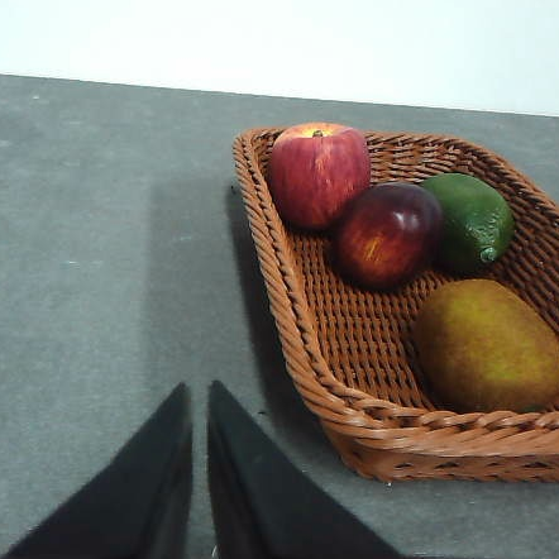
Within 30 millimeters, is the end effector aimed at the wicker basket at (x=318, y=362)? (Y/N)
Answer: N.
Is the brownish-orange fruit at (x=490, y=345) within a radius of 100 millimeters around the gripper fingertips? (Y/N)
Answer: N.
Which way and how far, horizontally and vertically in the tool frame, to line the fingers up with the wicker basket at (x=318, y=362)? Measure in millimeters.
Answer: 43 to the right, 39 down
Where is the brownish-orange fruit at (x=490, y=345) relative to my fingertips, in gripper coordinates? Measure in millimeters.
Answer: 127 to the right, 53 down, 120 forward
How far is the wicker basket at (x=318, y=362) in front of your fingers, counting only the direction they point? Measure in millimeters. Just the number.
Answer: 82
